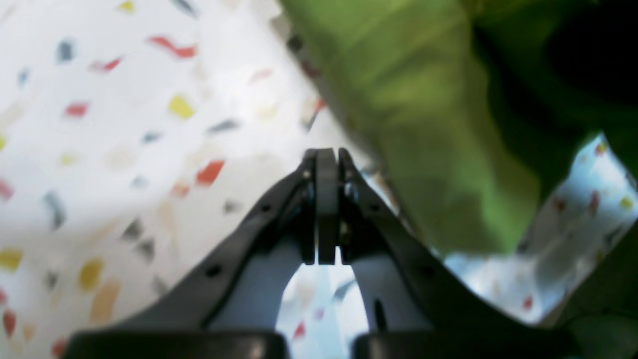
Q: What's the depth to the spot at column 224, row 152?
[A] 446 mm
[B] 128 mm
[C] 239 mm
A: [B]
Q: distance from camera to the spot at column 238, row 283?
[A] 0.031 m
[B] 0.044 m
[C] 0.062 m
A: [C]
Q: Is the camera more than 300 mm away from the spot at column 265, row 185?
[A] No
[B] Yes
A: [A]
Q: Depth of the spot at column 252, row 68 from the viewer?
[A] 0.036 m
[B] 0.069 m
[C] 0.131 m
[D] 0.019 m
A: [C]
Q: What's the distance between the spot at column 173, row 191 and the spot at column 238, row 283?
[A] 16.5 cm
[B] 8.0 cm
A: [B]
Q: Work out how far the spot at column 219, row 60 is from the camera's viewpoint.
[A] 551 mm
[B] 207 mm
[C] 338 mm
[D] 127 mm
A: [D]
